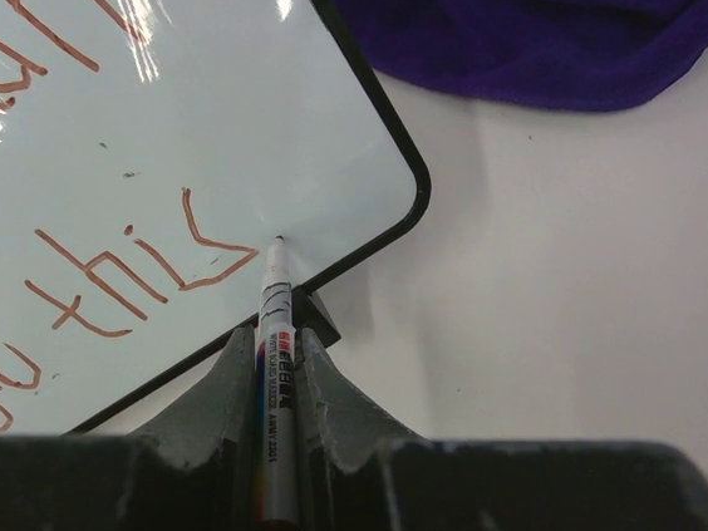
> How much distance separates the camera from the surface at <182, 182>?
Approximately 8.5 in.
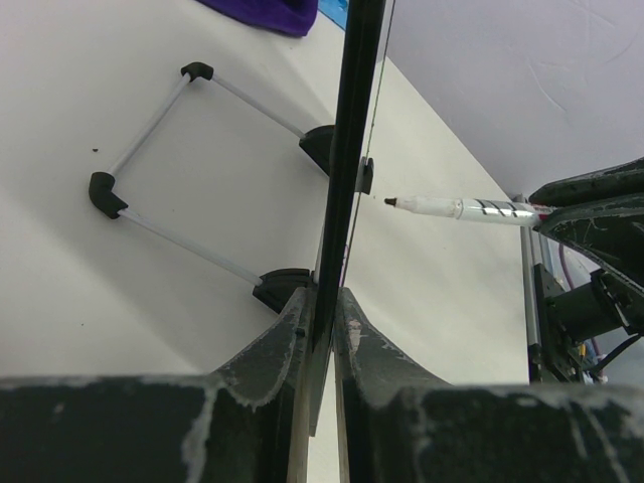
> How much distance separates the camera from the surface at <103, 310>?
Approximately 7.6 in.
